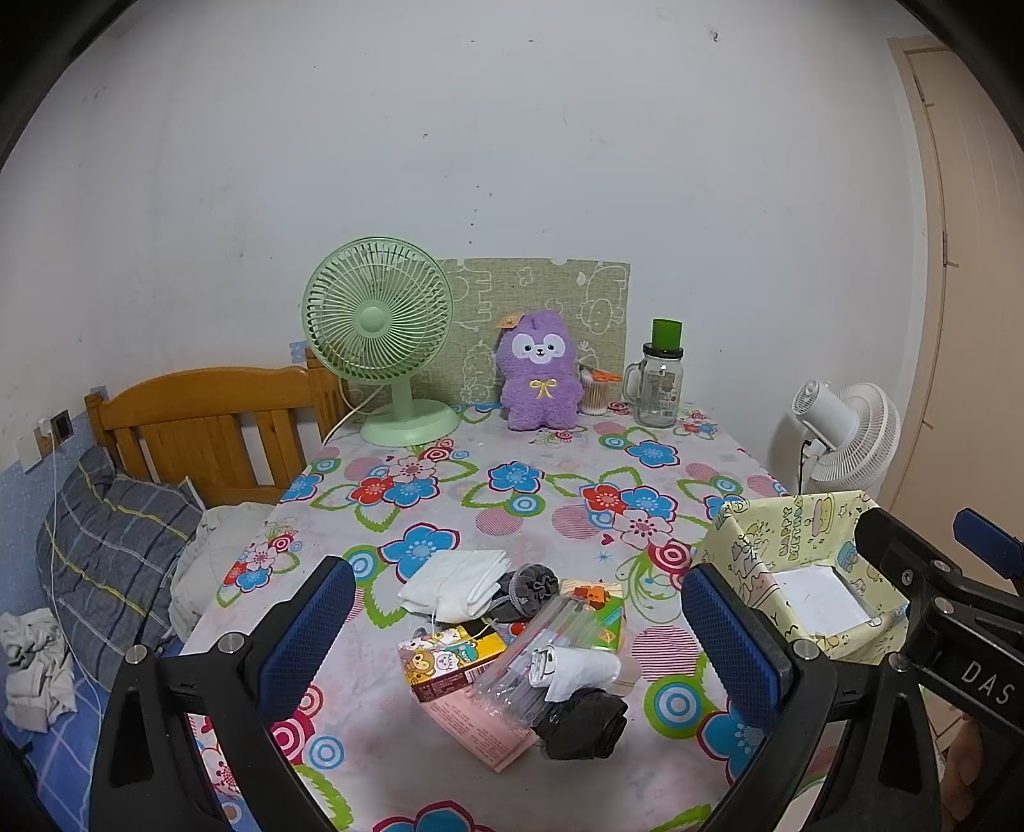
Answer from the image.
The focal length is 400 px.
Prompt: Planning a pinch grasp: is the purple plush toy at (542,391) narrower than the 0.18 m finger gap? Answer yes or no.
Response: yes

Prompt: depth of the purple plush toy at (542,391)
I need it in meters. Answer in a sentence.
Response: The purple plush toy at (542,391) sits about 0.634 m away.

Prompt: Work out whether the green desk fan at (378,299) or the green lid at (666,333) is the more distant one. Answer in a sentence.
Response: The green lid is further away.

